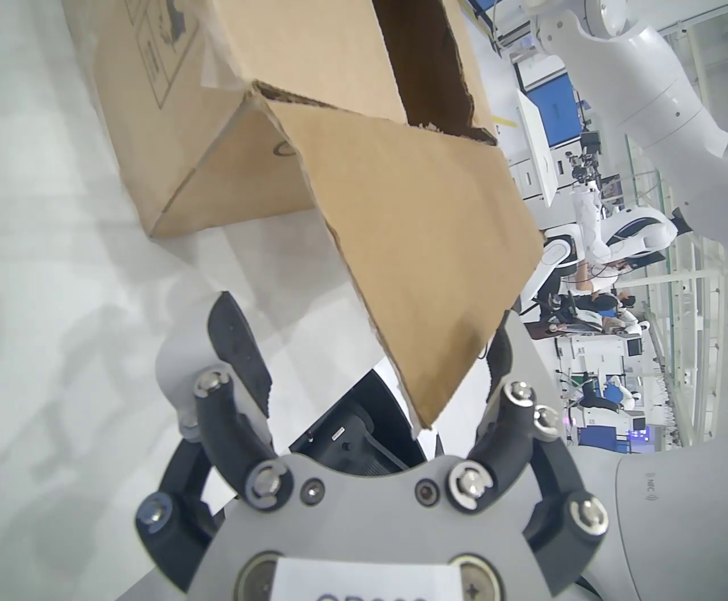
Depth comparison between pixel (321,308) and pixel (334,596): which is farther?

Pixel (321,308).

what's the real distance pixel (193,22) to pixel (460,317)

140 millimeters.

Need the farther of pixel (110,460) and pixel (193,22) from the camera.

Pixel (110,460).

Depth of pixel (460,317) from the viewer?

117 millimeters.

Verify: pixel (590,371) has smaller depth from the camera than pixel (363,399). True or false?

False.

